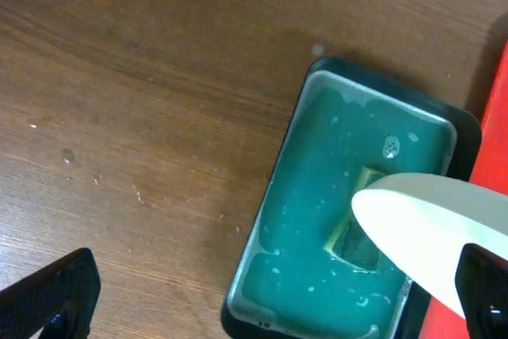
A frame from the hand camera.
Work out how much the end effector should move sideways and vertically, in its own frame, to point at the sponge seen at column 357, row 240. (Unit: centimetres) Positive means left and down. -7.7, 18.1
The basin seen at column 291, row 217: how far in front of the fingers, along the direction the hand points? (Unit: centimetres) 21.9
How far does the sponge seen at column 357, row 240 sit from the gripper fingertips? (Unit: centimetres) 28.9
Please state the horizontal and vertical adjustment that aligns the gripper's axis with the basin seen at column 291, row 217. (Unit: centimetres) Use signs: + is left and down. -1.0, 15.7
